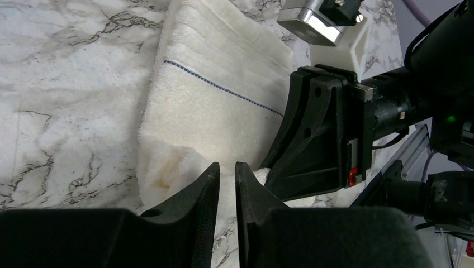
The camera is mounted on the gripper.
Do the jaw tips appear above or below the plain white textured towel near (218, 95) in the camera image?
Below.
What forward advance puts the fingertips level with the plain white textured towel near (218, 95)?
90 millimetres.
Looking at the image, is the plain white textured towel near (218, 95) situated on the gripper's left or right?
Left.
